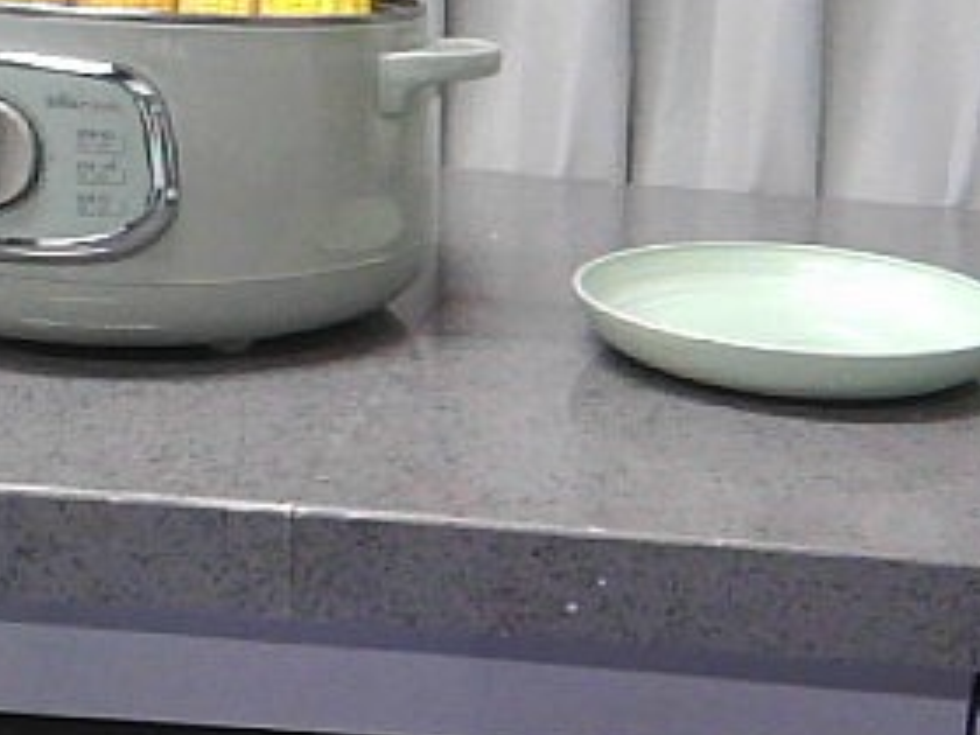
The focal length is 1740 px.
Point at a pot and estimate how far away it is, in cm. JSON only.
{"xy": [50, 173], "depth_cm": 63.6}
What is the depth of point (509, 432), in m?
0.65
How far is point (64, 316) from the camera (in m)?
0.66
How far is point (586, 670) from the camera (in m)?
0.59
